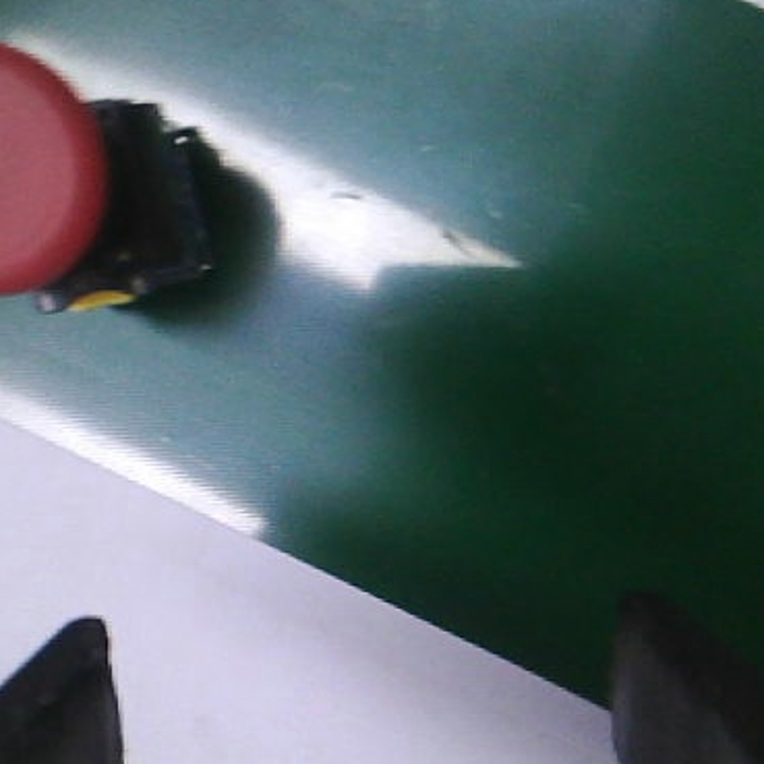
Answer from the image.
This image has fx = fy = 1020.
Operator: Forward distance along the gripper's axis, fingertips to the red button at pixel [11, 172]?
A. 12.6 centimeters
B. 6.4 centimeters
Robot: B
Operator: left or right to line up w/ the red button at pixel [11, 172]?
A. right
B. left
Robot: B
